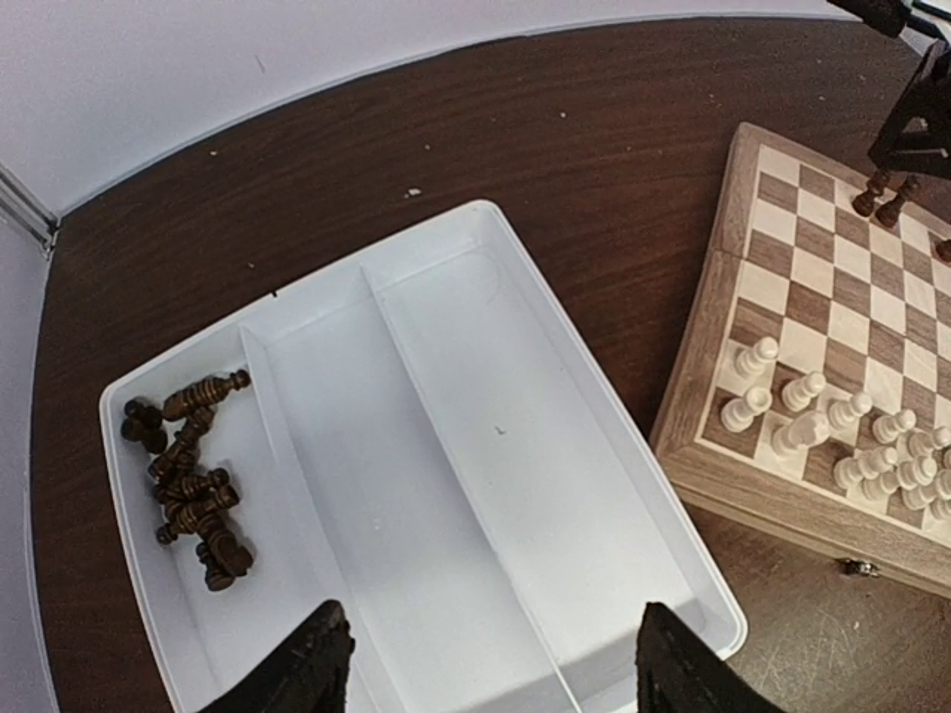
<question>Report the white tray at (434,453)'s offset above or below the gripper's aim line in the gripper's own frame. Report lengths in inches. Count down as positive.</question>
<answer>2.4</answer>
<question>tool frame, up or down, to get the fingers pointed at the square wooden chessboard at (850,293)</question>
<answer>up</answer>
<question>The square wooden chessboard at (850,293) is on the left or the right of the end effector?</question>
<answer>right</answer>
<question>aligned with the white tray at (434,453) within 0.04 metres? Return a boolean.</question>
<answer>false</answer>
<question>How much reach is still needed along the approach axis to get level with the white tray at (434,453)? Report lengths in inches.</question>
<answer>6.1</answer>
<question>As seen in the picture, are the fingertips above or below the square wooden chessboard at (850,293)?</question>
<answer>below</answer>
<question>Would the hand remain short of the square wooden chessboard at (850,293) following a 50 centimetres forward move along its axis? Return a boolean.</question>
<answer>false</answer>
